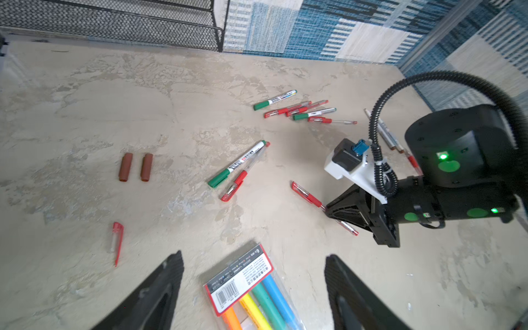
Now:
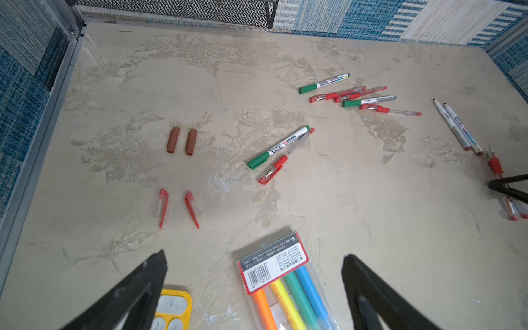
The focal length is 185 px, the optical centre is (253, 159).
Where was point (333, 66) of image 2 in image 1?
[283, 84]
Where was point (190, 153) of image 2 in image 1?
[147, 179]
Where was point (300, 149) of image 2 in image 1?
[258, 162]
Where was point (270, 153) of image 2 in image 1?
[230, 169]
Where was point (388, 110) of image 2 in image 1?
[331, 120]
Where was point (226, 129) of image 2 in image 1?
[183, 150]
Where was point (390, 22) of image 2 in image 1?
[326, 45]
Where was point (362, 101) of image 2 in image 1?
[309, 114]
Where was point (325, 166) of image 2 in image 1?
[282, 176]
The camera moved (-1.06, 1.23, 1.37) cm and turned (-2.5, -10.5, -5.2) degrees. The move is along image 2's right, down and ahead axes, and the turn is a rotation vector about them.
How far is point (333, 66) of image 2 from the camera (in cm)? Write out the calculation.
Match in image 1: (283, 84)
Lens distortion: small, but non-square pixels can throw off triangulation
Depth by eye ≈ 44.4 cm
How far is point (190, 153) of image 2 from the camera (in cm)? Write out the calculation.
Match in image 1: (147, 179)
Lens distortion: small
Corrected for the turn = (147, 179) rotated by (2.5, 10.5, 5.2) degrees = (187, 162)
Parallax in y = 162 - 153 = 9 px, too small to triangulate
Depth by eye ≈ 29.8 cm
